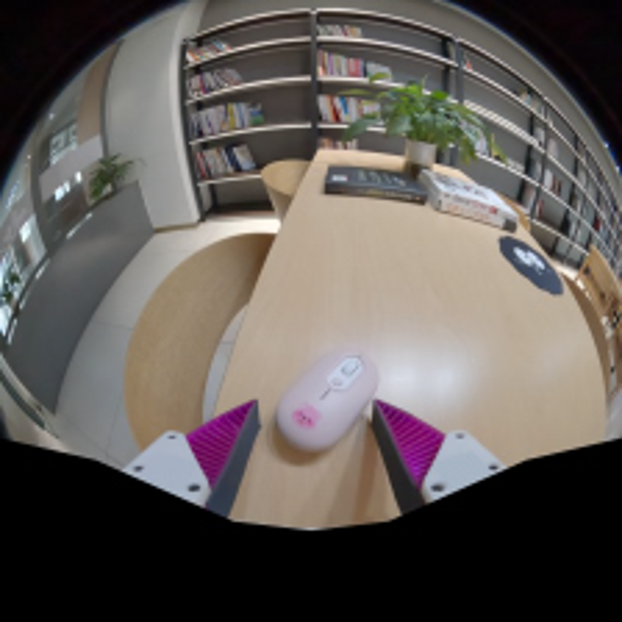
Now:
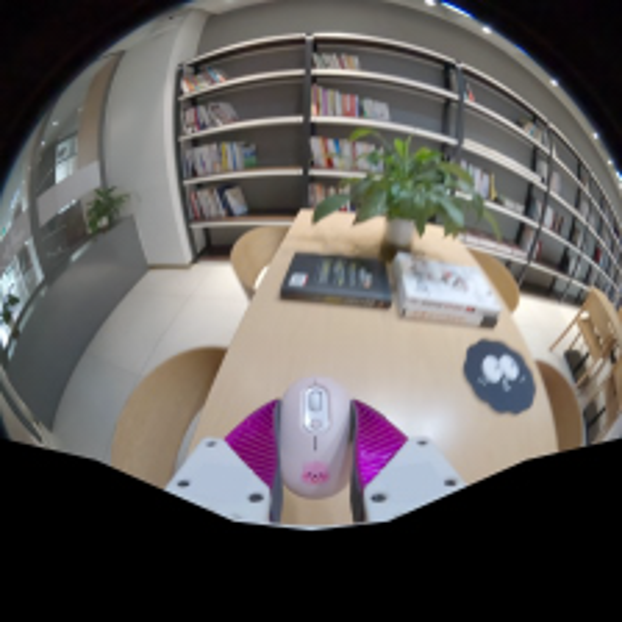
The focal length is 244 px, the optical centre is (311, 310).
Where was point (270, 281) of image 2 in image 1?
[309, 185]
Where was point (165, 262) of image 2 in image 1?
[171, 223]
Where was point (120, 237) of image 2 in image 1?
[125, 204]
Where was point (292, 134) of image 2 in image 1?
[299, 94]
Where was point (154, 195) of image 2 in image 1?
[159, 158]
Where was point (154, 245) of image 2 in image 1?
[159, 208]
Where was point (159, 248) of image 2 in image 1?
[165, 210]
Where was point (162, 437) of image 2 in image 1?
[196, 337]
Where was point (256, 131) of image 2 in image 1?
[262, 93]
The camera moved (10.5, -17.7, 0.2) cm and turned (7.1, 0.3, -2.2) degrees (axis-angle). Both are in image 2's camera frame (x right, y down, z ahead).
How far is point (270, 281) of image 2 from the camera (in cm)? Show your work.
Same point in image 1: (309, 185)
Lens distortion: too large to triangulate
Depth by eye ≈ 60.2 cm
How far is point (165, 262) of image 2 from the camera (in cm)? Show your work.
Same point in image 1: (171, 223)
Lens distortion: too large to triangulate
Depth by eye ≈ 217.1 cm
